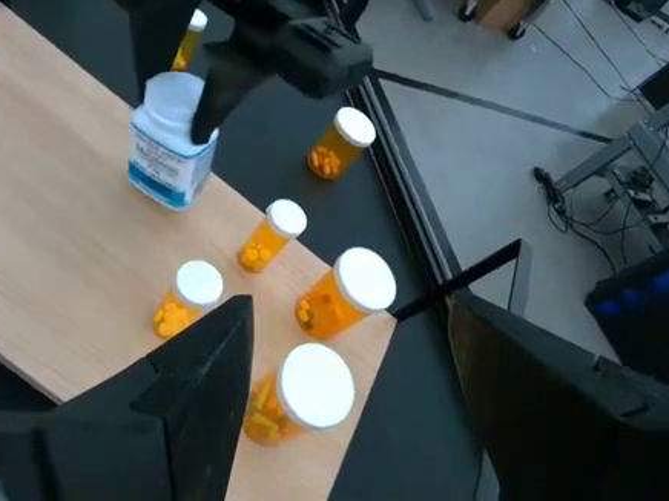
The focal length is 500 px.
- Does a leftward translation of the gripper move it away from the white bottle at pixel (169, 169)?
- Nope.
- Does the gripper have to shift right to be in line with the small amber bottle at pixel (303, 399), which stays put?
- Nope.
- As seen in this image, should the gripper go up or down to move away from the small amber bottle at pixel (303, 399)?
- Up.
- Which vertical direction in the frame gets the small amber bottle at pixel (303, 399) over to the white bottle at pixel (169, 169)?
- Up.
